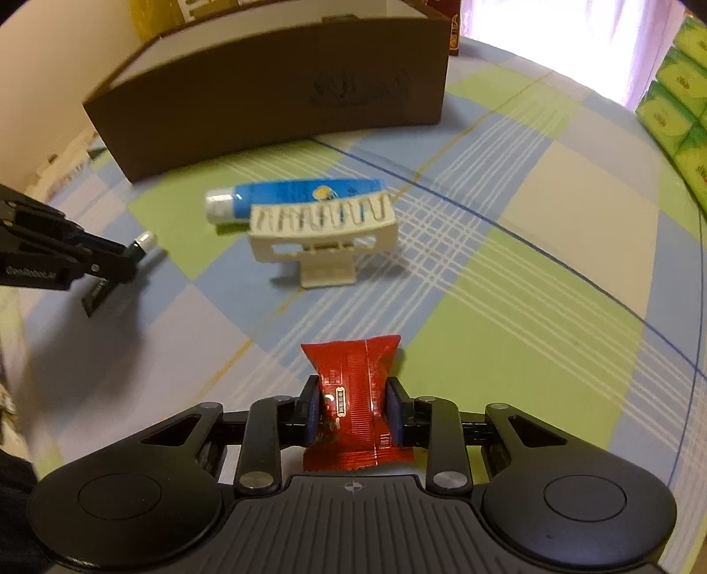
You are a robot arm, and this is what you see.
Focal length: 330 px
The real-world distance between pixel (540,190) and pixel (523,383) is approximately 6.9in.
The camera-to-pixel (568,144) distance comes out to 11.1in.
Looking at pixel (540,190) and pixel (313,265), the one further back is pixel (540,190).
